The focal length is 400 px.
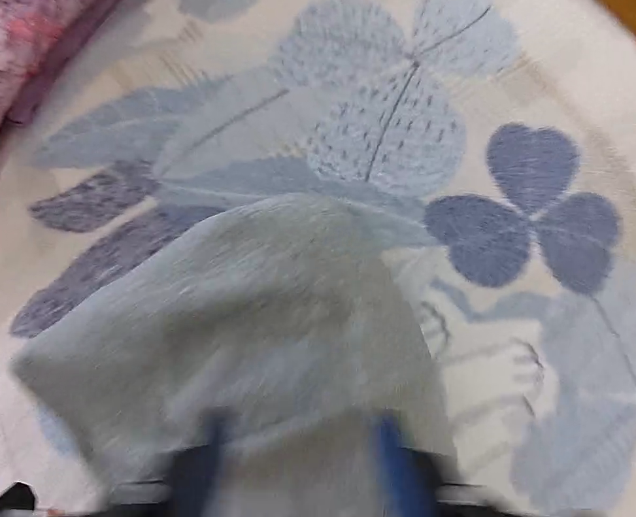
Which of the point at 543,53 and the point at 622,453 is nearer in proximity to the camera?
the point at 622,453

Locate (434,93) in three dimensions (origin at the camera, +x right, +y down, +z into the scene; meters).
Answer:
(0.101, -0.147, 0.323)

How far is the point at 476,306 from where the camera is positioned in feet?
0.914

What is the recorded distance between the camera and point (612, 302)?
0.844 feet

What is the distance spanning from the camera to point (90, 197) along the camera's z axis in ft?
1.201

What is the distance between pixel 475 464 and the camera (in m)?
0.252

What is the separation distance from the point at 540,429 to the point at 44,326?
461mm

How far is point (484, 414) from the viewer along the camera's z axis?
0.855 feet

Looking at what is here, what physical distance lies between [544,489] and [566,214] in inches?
8.49

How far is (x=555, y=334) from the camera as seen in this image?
0.863 feet

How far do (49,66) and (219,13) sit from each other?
249 mm

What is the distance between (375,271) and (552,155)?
0.607 feet

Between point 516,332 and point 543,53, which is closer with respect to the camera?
point 516,332

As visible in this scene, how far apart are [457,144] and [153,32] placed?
1.231ft

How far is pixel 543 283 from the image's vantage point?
0.273m

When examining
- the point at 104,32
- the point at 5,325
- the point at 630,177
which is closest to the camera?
the point at 630,177

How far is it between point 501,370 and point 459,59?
0.897 ft

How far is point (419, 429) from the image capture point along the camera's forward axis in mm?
261

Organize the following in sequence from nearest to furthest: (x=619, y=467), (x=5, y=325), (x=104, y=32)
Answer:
(x=619, y=467), (x=5, y=325), (x=104, y=32)

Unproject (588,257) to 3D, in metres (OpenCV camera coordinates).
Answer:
(0.215, -0.009, 0.269)

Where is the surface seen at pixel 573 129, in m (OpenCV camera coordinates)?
(0.224, -0.122, 0.291)

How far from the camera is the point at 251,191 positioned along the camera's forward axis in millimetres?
333

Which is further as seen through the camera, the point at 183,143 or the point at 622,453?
the point at 183,143
